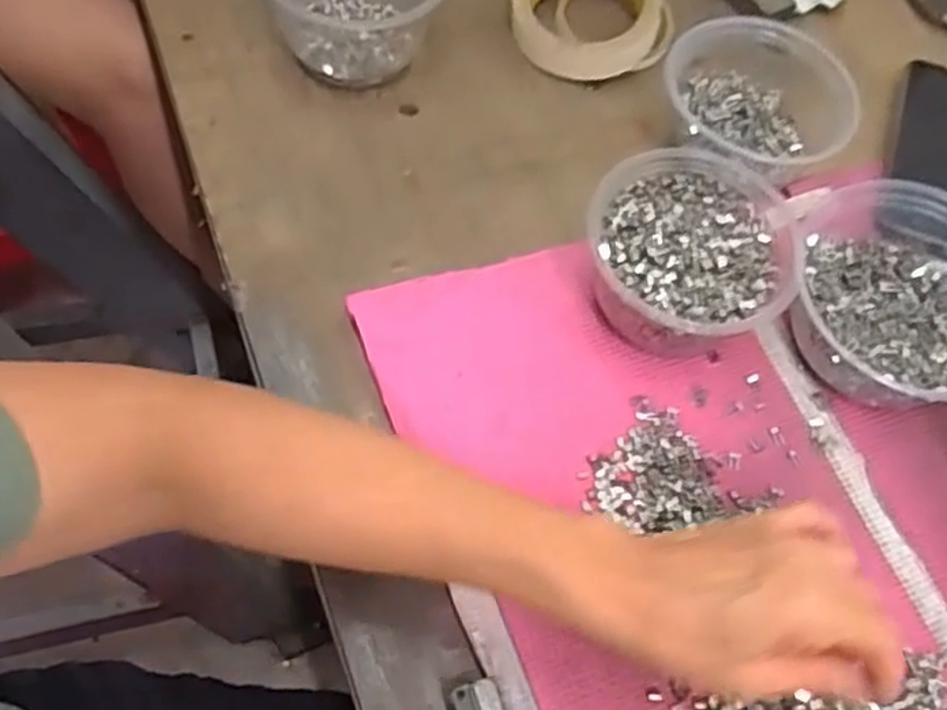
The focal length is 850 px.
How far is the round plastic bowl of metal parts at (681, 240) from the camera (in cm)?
47.7
